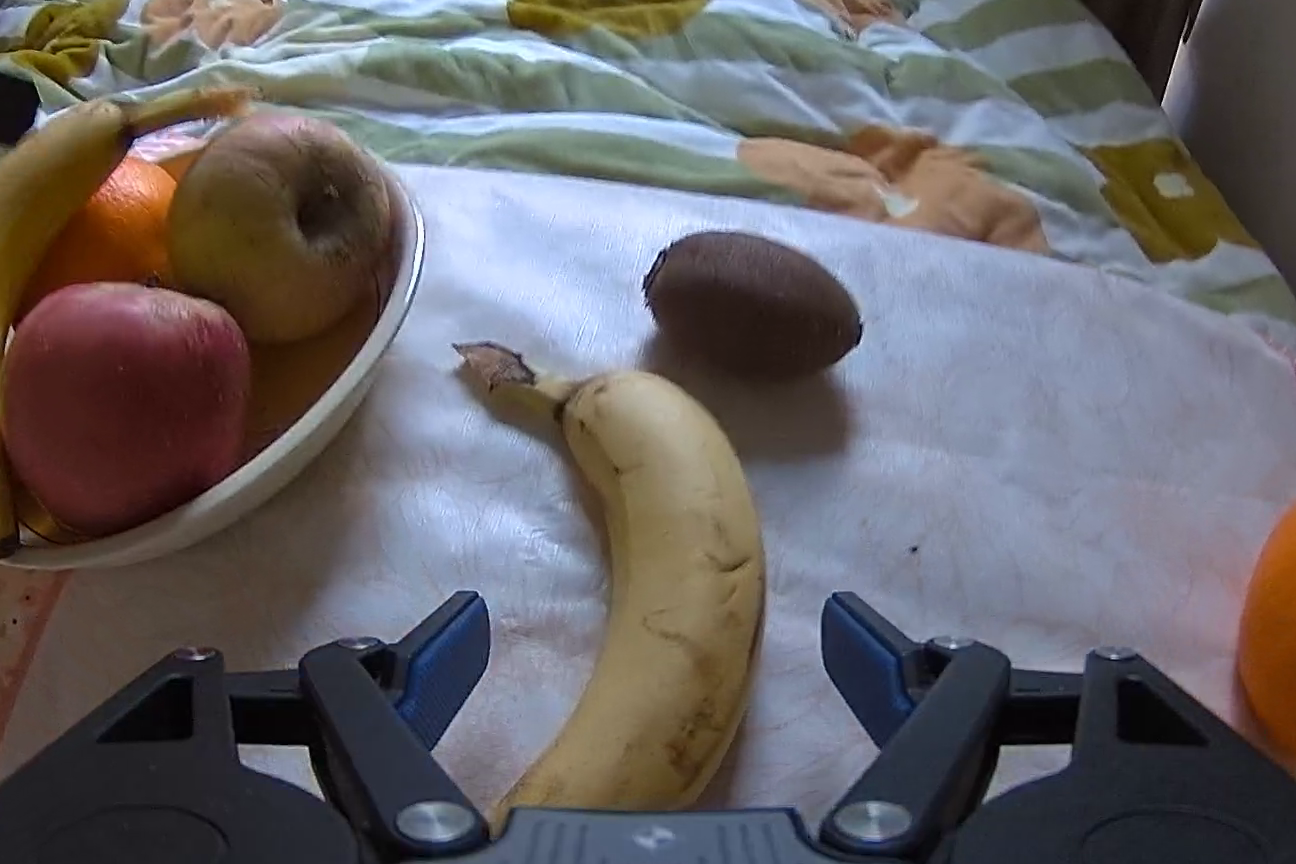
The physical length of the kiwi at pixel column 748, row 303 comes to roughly 6.6 cm.
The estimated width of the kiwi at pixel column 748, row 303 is 4.3 cm.
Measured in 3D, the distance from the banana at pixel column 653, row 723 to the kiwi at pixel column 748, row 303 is 13.5 cm.
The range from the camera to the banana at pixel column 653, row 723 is 11.7 cm.
